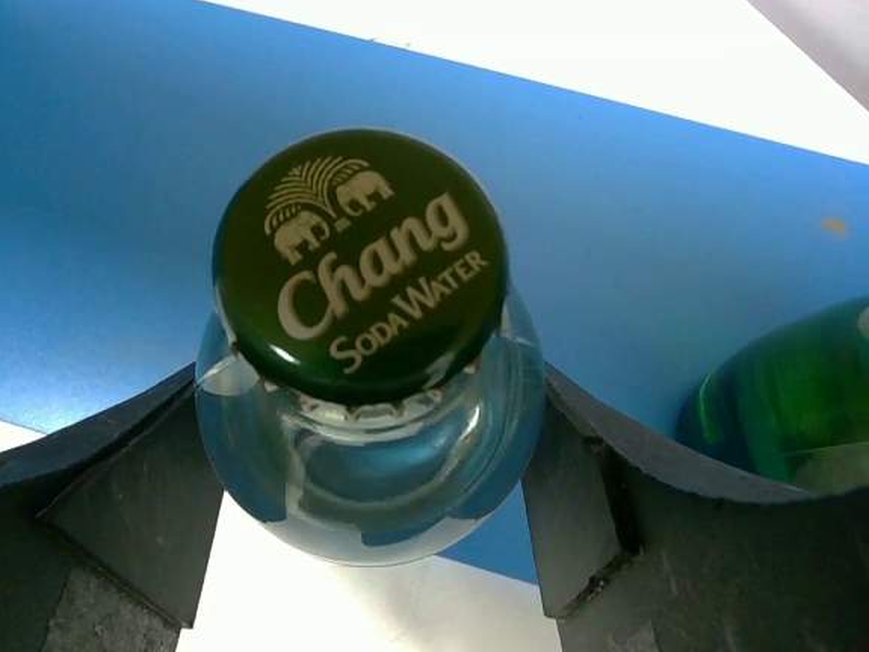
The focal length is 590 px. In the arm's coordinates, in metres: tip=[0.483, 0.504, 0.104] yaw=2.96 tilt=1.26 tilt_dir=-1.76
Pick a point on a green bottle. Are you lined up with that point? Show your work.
Green bottle: pixel (786, 397)
Where the gripper would land, going straight down: (376, 359)
Offset right in the picture: about 0.107 m
Offset up in the picture: about -0.008 m
Picture right, in the arm's axes = (cos(yaw), sin(yaw)) = (cos(2.96), sin(2.96)) = (-0.984, 0.181)
Picture up, in the arm's axes = (-sin(yaw), cos(yaw)) = (-0.181, -0.984)
Move = offset right * picture right + offset up * picture up = 0.107 * (-0.984, 0.181) + (-0.008) * (-0.181, -0.984) = (-0.104, 0.027) m
Goal = tip + move = (0.483, 0.504) + (-0.104, 0.027) = (0.379, 0.531) m
Length of the move = sqrt((-0.104)^2 + 0.027^2) = 0.107 m
Lined up (within 0.02 m)? 0.107 >= 0.02, so no
